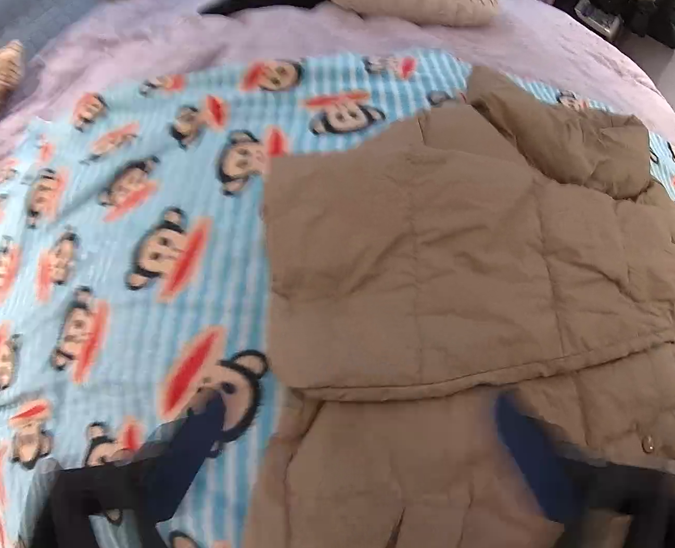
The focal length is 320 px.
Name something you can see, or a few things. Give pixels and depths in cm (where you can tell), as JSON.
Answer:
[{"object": "large tan quilted puffer jacket", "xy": [460, 279], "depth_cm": 18.1}, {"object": "blue striped monkey-print blanket", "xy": [95, 252], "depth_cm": 23.9}, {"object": "lilac bedspread", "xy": [147, 46]}]

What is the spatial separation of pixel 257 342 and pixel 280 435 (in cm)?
6.6

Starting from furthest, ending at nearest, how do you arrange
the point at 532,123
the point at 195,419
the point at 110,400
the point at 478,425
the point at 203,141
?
the point at 203,141 → the point at 532,123 → the point at 110,400 → the point at 478,425 → the point at 195,419

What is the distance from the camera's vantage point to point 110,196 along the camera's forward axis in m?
0.271

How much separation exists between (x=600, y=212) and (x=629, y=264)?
0.170ft

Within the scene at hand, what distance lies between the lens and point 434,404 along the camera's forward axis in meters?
0.160

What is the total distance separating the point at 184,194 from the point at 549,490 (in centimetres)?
31.2

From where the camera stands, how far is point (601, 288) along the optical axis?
17.7cm

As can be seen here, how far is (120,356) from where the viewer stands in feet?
0.651

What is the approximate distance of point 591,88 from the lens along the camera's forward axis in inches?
14.68

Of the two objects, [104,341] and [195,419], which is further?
[104,341]

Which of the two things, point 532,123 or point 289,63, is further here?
point 289,63

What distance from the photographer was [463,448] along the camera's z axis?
146mm

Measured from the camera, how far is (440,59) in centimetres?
33.6

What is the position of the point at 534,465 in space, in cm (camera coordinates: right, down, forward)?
(5.6, 5.5, 6.7)

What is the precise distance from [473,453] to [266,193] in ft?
0.679

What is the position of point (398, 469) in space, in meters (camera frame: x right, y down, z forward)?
(0.031, 0.103, 0.145)

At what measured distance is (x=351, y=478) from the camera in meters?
0.145
